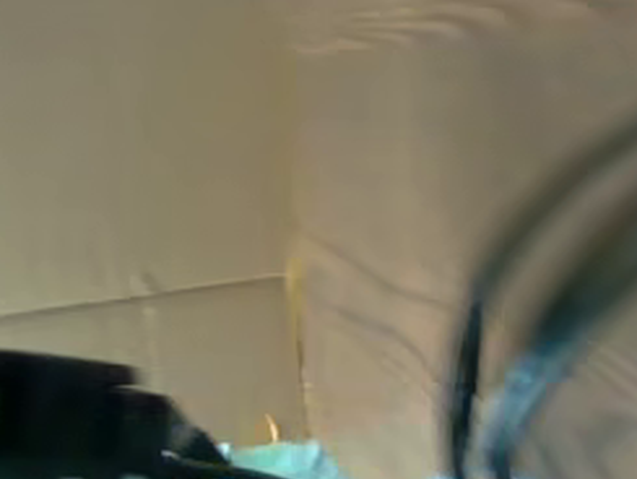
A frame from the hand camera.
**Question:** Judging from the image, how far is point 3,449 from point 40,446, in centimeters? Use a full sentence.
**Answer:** Point 3,449 and point 40,446 are 1.0 cm apart.

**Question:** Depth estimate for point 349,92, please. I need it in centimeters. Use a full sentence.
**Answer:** The camera is separated from point 349,92 by 75.6 cm.

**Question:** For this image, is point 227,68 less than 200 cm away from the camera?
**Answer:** Yes

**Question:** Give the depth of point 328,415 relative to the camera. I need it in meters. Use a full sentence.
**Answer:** Point 328,415 appears at a camera distance of 0.953 m.

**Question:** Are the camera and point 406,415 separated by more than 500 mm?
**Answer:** Yes

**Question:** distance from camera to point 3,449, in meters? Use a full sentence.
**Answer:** In camera coordinates, point 3,449 has a depth of 0.200 m.

